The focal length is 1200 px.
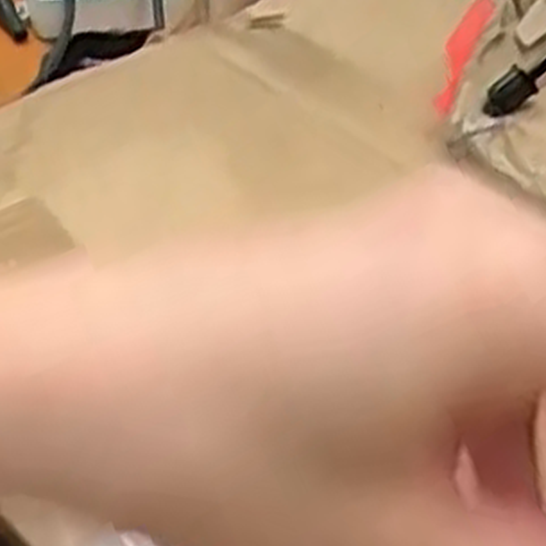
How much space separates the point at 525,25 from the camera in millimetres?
371

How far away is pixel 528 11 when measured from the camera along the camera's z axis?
0.372 m

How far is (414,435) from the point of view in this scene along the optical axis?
17.0 centimetres

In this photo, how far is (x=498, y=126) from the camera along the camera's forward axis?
35.0cm

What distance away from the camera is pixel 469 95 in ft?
1.184

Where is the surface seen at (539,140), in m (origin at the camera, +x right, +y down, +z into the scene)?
(0.075, -0.037, 0.345)

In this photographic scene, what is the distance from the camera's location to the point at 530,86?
1.166 ft

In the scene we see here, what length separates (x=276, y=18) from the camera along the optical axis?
0.432 meters

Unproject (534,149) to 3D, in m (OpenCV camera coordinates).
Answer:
(0.073, -0.035, 0.344)

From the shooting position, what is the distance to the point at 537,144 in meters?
0.345

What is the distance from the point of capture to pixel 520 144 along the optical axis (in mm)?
346

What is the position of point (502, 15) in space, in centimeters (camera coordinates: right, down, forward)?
(6.9, -7.9, 37.0)
